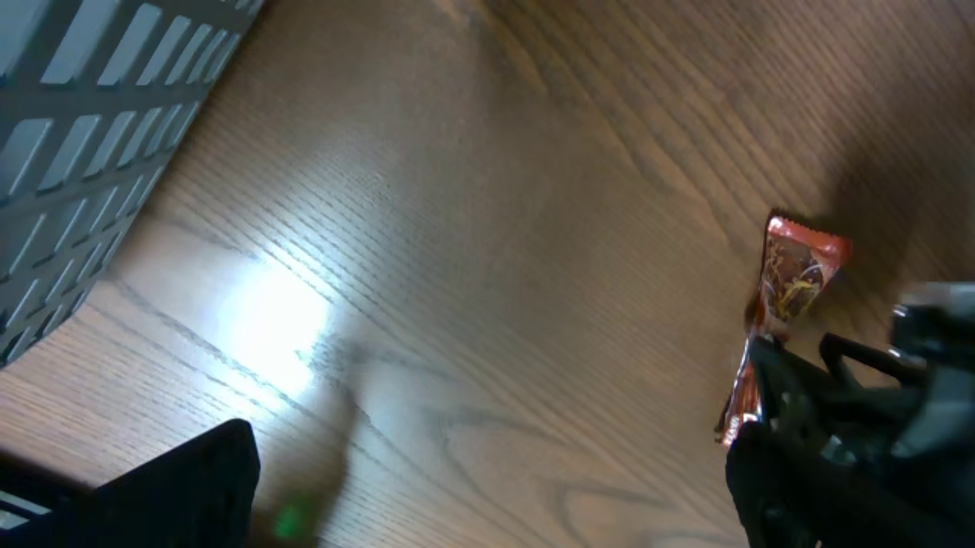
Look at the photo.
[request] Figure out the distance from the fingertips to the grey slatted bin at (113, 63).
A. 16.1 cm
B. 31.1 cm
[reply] A
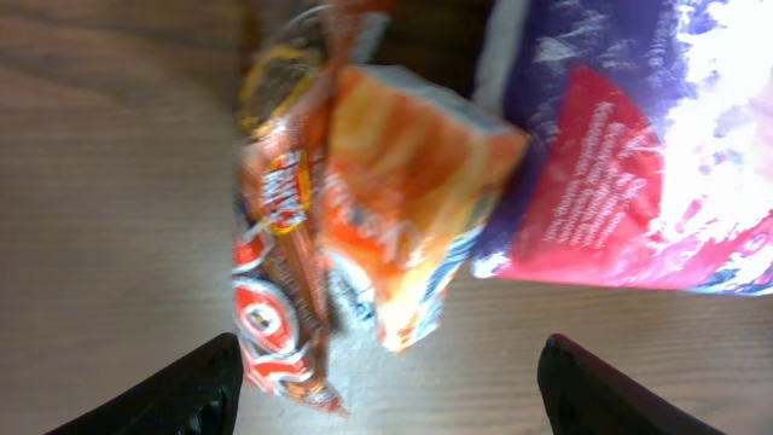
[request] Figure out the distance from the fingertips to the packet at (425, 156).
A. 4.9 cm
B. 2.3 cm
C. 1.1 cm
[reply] A
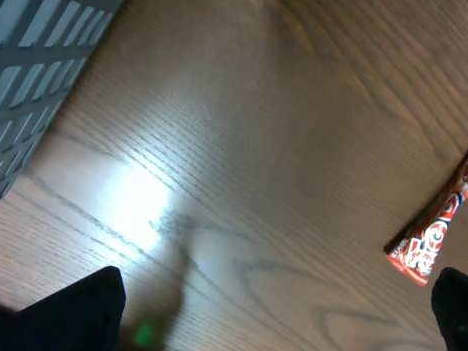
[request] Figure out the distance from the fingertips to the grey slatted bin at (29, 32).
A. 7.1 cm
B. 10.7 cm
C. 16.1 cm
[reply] C
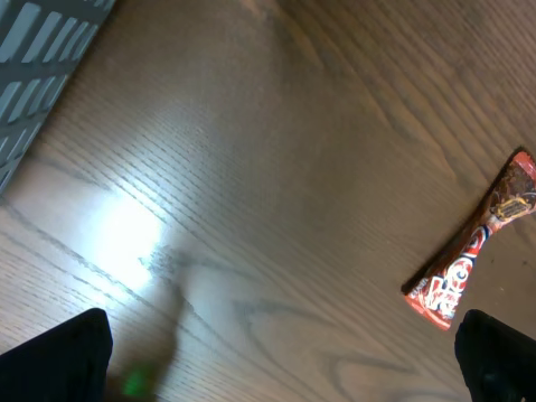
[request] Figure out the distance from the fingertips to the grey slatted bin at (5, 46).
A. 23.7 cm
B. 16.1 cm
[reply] B
